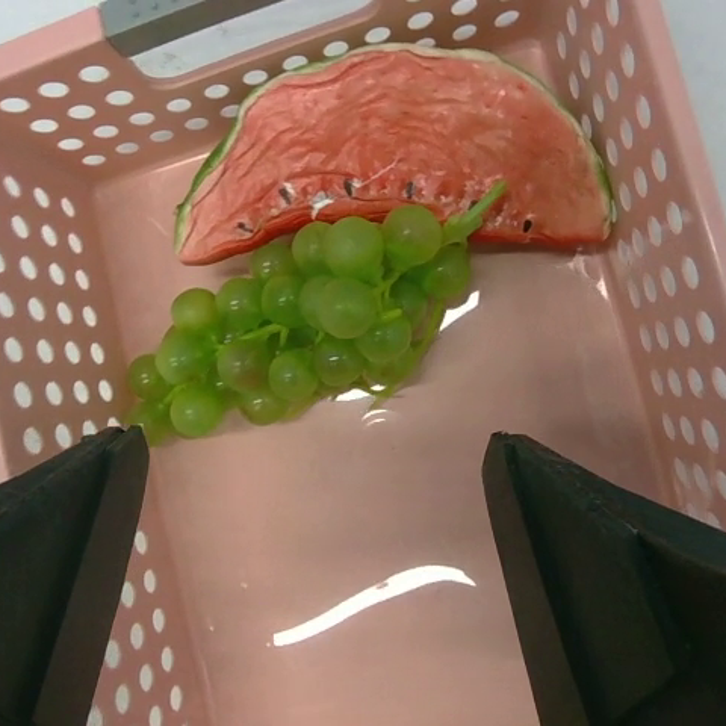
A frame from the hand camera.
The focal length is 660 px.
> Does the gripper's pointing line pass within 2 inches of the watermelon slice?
yes
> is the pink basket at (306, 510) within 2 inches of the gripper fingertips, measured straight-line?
no
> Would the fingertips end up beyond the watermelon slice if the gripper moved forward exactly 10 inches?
yes
